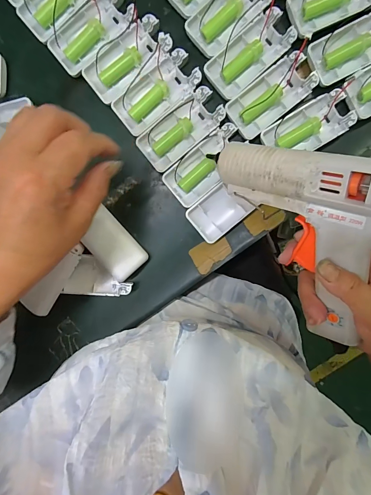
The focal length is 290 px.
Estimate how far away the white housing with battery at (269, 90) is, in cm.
30.9
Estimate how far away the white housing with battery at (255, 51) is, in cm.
30.5
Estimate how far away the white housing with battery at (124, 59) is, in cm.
30.9
